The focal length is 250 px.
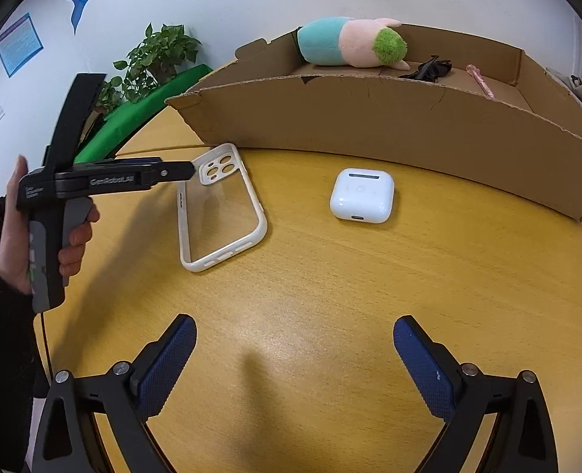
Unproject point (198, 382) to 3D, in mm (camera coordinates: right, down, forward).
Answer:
(-59, 92, 127)

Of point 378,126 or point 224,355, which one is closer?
point 224,355

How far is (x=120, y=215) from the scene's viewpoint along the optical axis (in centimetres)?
27.5

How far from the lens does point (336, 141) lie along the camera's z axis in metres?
0.19

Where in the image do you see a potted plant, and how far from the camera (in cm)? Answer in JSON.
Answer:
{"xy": [155, 59], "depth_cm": 79.9}

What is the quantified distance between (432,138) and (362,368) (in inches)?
6.17

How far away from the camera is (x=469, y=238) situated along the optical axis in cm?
13.2

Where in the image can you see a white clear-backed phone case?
(219, 210)

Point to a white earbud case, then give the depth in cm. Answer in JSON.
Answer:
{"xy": [362, 195], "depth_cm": 15.2}

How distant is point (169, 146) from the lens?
1.122ft

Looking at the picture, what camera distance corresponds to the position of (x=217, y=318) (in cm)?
15.1

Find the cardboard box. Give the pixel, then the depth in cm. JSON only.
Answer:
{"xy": [378, 119], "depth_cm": 15.2}

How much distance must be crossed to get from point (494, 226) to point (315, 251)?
0.14 metres

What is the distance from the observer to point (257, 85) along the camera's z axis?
0.537 feet

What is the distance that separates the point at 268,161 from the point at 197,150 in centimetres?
13.0

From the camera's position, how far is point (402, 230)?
151mm

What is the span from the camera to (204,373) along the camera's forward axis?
130mm

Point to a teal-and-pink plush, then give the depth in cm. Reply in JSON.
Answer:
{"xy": [350, 43], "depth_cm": 28.0}

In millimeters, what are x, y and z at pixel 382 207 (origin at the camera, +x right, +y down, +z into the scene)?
(58, -19, 147)

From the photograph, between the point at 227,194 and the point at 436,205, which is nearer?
the point at 436,205

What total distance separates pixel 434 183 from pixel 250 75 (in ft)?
1.00

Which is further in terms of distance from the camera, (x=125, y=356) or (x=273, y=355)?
(x=125, y=356)
